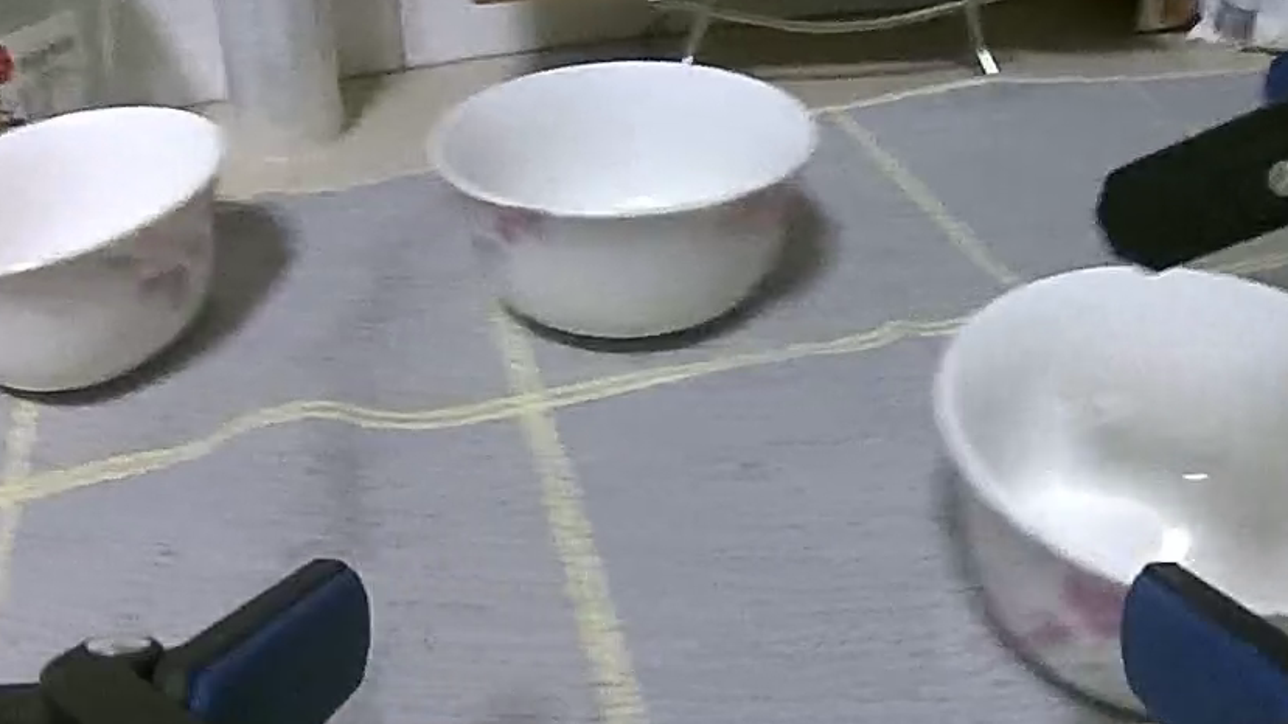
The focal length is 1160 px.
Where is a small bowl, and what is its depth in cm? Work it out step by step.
Position in the image: (617, 254)
Edges: (465, 200), (793, 200)
Apparent span = 793 - 465 = 328 px
Actual span ≈ 8.6 cm
Distance = focal length × actual span / apparent span = 1160 × 8.6 / 328 = 30.4 cm
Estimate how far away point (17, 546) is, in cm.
23.9
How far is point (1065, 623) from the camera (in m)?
0.199
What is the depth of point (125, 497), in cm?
25.7
